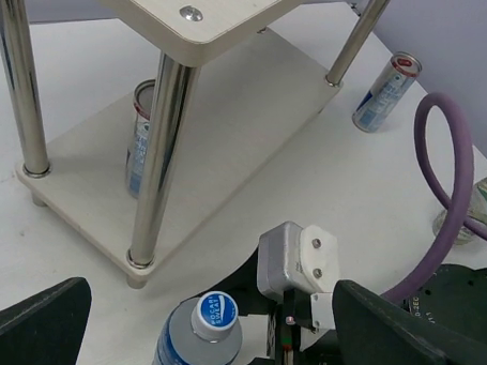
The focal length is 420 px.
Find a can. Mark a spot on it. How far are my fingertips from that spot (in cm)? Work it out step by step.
Where the fingertips would meet: at (211, 285), depth ≈ 14.9 cm
Can: at (398, 75), depth ≈ 64.8 cm
Ahead = object depth - fingertip depth = 64.8 - 14.9 = 49.9 cm
Right of the fingertips ≈ 27.4 cm
Down from the fingertips ≈ -27.0 cm
Distance = sqrt(ahead^2 + right^2 + down^2) = sqrt(49.9^2 + 27.4^2 + (-27.0)^2) = 63.0 cm
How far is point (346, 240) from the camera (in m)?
0.613
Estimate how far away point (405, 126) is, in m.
0.785
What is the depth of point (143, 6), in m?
0.203
